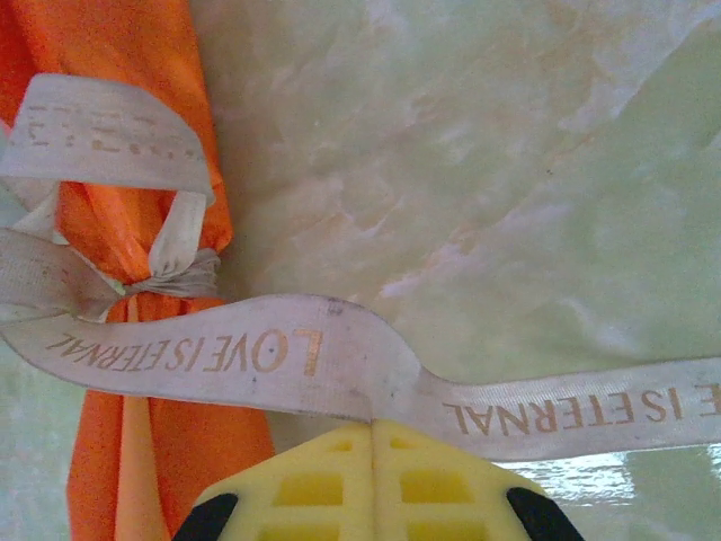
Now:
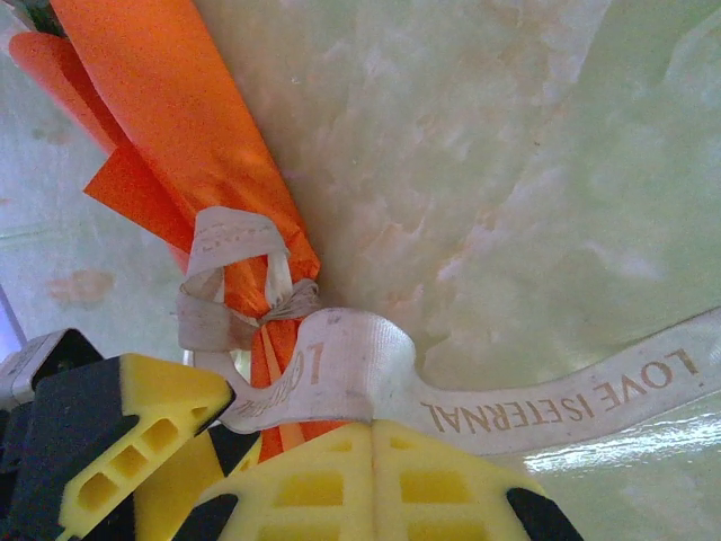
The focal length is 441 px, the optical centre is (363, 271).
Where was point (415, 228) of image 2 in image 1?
[370, 226]
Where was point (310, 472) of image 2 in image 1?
on the gripper
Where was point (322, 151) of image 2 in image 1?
[276, 97]
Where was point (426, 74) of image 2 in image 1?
[443, 48]
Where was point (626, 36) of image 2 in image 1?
[684, 87]
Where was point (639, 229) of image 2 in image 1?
[630, 298]
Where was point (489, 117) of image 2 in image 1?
[504, 124]
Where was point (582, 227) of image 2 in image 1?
[571, 279]
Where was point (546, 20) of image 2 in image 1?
[605, 38]
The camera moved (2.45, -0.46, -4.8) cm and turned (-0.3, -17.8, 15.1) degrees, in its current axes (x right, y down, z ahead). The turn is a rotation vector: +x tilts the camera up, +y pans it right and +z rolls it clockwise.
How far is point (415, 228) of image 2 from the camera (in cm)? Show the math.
Same point in image 1: (370, 226)
Lens distortion: small
Without the rotation = (370, 226) rotated by (0.3, 17.8, -15.1) degrees = (497, 202)
Disparity in x = 497 - 415 = 82 px
Pixels from centre = 497 - 363 = 134 px
Depth = (focal length * move right - pixels from centre * move ahead) / disparity = (441 * 2.45 - 134 * (-4.8)) / 82 = (1080.45 - (-643.2)) / 82 = 1723.65 / 82 = 21.0 cm
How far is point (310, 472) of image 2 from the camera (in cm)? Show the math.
Same point in image 1: it moves with the camera, so can't triangulate
Depth by eye: about 7.2 cm
